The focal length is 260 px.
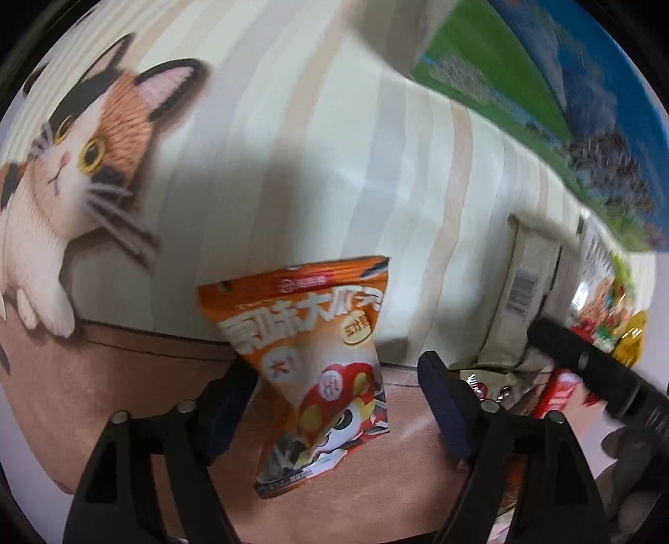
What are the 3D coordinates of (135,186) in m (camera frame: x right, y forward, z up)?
(-0.084, 0.079, 0.041)

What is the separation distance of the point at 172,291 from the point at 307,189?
2.71 inches

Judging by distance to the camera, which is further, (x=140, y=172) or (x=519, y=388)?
(x=519, y=388)

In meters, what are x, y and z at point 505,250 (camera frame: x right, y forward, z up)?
(0.091, 0.114, 0.017)

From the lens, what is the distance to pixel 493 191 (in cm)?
10.8

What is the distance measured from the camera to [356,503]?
0.13m

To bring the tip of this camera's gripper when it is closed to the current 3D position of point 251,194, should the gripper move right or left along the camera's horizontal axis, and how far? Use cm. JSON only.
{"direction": "left", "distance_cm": 3.1}

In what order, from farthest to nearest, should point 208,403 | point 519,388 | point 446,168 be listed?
point 519,388 → point 446,168 → point 208,403

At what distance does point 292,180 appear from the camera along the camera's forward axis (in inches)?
3.65

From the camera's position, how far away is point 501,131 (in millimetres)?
107

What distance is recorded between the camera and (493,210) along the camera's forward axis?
0.11 meters

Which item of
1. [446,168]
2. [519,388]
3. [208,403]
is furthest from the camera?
[519,388]

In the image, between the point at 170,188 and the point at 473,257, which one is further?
the point at 473,257

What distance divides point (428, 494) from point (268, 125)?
25.3 cm

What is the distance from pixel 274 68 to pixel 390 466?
0.23 m

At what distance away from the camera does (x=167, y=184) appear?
0.08m

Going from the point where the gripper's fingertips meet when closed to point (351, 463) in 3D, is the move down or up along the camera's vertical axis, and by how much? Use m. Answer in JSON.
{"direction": "down", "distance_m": 0.072}

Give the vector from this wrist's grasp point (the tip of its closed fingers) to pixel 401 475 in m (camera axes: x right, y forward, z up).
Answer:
(0.046, 0.003, -0.094)

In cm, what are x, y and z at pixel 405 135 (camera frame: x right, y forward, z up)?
(3.3, 9.9, 6.7)

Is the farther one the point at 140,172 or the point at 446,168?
the point at 446,168

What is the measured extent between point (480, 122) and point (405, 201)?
0.07m

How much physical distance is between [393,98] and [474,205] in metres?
0.07

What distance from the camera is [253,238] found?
0.306 ft

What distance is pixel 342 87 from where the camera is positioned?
0.297 feet

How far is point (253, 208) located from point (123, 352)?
97 millimetres

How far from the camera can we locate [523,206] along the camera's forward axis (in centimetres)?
11.0

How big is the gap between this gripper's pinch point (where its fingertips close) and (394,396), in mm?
41
